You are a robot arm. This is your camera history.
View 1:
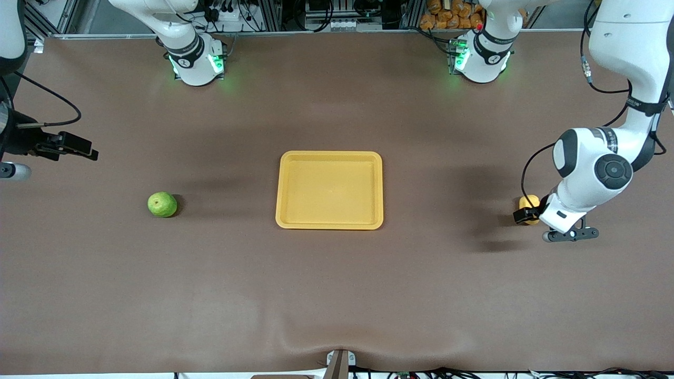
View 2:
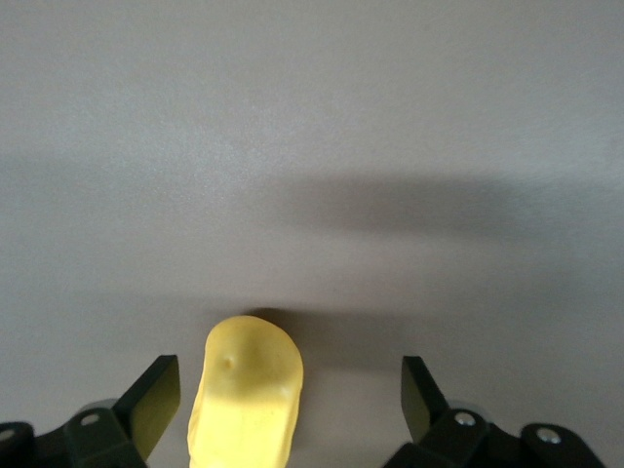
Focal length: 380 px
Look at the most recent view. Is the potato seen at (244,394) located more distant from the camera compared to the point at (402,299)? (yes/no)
No.
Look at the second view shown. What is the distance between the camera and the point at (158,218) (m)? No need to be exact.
0.21 m.
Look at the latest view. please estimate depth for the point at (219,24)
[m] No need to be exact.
0.19 m.
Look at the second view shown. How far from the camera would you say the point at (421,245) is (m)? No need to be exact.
0.20 m.
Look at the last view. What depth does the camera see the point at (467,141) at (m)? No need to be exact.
0.19 m.
